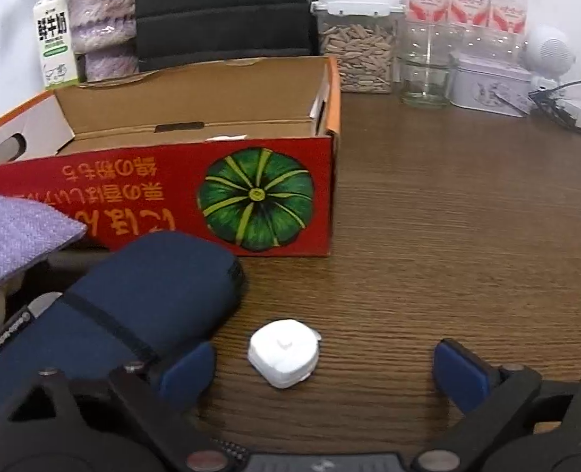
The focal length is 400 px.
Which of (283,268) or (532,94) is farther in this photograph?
(532,94)

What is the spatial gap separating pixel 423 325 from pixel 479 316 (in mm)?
31

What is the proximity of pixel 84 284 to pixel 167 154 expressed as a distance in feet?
0.243

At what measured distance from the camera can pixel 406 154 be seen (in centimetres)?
33.3

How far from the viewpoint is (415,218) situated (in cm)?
24.8

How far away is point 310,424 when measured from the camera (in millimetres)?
138

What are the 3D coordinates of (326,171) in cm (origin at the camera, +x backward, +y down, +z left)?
(-18.9, -3.1, -1.7)

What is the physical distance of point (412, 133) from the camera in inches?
14.86

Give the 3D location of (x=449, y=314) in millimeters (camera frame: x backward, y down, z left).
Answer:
(-178, 38, -77)

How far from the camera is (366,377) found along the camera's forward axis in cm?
15.3

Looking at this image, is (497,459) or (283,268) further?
(283,268)

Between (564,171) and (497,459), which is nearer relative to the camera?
(497,459)

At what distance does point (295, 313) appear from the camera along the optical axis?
0.611 feet

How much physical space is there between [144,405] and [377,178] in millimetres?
255

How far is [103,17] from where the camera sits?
0.480m

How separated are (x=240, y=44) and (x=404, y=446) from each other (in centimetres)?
50.7

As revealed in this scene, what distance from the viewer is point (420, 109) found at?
1.475 ft

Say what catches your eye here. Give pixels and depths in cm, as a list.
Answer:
- open red cardboard box (218, 198): 19.9 cm
- navy pouch (122, 304): 15.0 cm
